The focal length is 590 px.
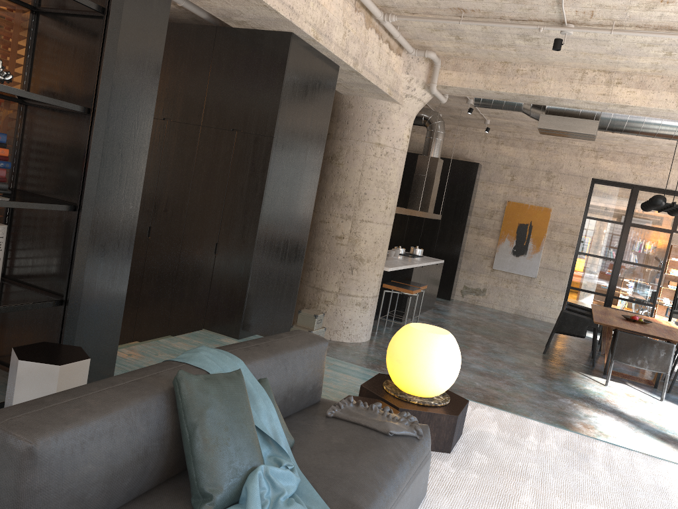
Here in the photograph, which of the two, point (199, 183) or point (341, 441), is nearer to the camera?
point (341, 441)

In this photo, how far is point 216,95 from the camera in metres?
5.00

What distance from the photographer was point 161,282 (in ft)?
17.3

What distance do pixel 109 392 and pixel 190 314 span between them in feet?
11.6

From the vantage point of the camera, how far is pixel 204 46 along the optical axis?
5042 millimetres

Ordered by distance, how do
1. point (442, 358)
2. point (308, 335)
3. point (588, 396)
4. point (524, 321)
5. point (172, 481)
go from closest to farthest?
point (172, 481)
point (308, 335)
point (442, 358)
point (588, 396)
point (524, 321)

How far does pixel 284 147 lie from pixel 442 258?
835cm

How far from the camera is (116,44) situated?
10.0 feet

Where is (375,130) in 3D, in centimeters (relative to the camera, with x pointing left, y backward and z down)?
(-44, -715, -150)

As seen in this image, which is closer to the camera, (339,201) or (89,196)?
(89,196)

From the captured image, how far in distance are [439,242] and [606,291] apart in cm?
355

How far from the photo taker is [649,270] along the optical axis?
11.9 m

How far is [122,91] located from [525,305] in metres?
10.9

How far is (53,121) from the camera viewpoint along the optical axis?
3.25 m

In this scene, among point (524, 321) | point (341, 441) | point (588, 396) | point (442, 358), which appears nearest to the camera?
point (341, 441)

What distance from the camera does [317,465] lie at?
83.4 inches

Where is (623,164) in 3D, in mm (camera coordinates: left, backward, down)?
(-5708, -11785, -1814)

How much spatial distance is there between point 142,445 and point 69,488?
0.25m

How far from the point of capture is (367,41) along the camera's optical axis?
579 centimetres

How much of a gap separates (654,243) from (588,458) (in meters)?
9.46

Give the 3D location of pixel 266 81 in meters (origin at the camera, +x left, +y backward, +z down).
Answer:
(0.60, -4.82, -1.42)

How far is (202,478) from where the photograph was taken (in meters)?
1.71

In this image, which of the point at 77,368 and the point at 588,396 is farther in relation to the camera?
the point at 588,396
